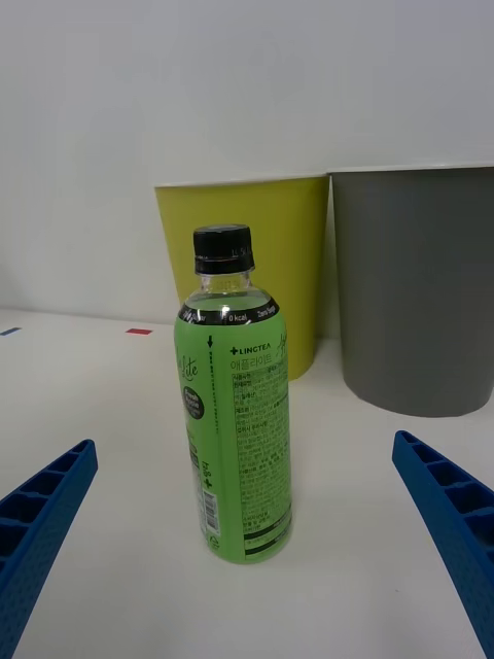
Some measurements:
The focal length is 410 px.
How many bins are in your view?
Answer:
There are two bins in view.
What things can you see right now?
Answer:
I can see a green bottle with a black cap, a yellow bin, a gray bin, a white surface, small red and blue marks, and my blue gripper fingers.
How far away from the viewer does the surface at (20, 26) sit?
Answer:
Approximately 0.596 m.
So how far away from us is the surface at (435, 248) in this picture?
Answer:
Approximately 0.326 m.
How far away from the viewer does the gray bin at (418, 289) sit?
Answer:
Approximately 0.347 m.
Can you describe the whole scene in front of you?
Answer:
A green bottle with a black cap stands upright on a white surface, between the two blue fingers of my gripper. Behind it are a yellow bin and a dark gray bin, side by side. The background is a plain pale wall, and small red and blue marks show on the surface to the left.
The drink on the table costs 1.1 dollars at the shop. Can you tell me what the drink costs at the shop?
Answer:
The drink costs 1.1 dollars at the shop.
